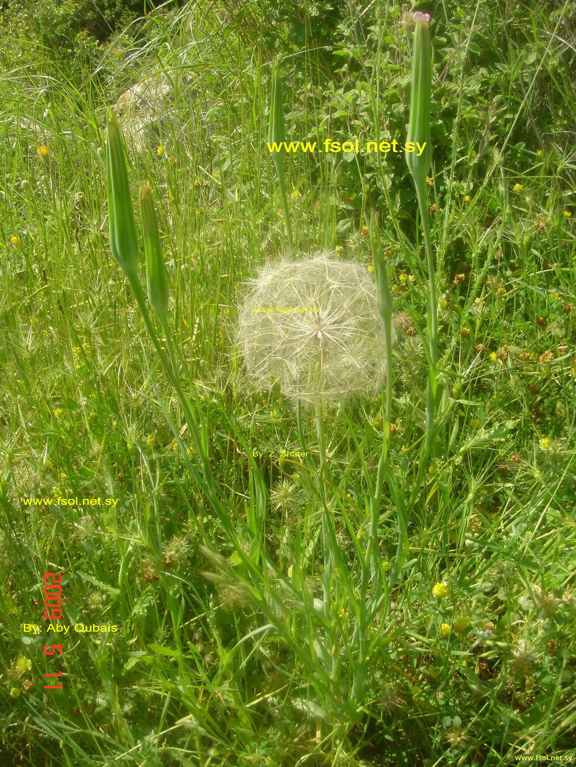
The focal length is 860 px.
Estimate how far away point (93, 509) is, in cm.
58.4
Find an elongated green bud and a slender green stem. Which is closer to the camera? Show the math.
Elongated green bud: pixel (120, 202), depth ≈ 39.1 cm
Slender green stem: pixel (430, 311), depth ≈ 43.5 cm
Comparison: 39.1 < 43.5
Answer: elongated green bud
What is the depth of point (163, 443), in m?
0.693
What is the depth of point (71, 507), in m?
0.610
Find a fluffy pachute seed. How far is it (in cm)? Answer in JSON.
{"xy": [312, 329], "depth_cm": 54.3}
